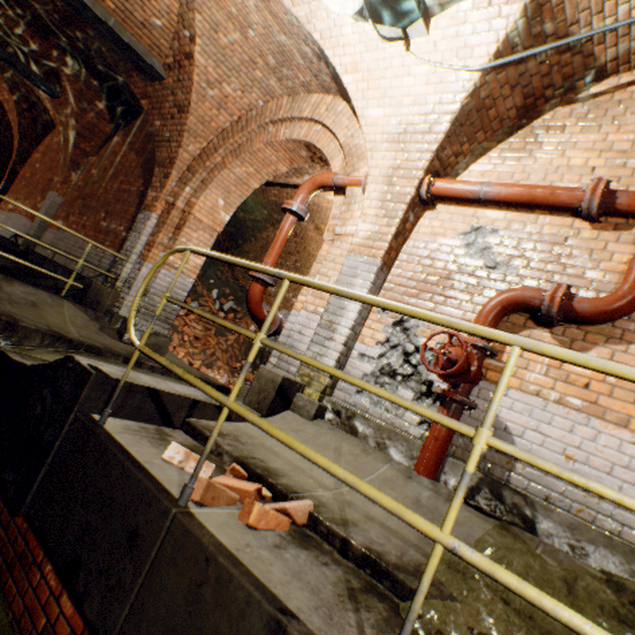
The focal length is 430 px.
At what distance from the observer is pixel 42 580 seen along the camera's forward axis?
2.62 m

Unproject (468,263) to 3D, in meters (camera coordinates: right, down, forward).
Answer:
(1.52, -0.55, 4.25)

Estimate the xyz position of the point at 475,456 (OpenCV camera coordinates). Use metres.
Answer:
(0.56, 0.49, 1.51)

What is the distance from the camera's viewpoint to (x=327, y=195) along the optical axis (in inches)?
380

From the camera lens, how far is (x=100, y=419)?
9.40 ft

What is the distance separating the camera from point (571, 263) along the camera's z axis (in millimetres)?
3696

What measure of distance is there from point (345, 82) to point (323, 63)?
925 mm

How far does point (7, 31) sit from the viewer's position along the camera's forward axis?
912 cm

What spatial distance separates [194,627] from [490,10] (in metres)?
4.85

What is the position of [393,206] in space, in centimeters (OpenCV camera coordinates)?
(84, -122, 470)

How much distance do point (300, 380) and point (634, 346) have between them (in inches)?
119

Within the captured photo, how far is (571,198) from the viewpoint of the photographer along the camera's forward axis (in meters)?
3.71

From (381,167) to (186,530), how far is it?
163 inches

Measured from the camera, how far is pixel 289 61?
623 cm

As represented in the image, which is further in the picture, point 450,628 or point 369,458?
point 369,458

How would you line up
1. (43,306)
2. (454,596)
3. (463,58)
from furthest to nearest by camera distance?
(43,306), (463,58), (454,596)

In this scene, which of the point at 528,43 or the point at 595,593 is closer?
the point at 595,593

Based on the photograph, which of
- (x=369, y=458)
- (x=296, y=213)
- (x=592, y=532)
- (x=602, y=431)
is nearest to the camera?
(x=592, y=532)

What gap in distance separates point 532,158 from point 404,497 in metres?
3.48

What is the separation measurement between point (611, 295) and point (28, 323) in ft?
21.2

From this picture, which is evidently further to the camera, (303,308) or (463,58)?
(303,308)

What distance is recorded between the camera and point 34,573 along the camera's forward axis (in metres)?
2.68

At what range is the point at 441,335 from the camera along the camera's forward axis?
13.6 ft
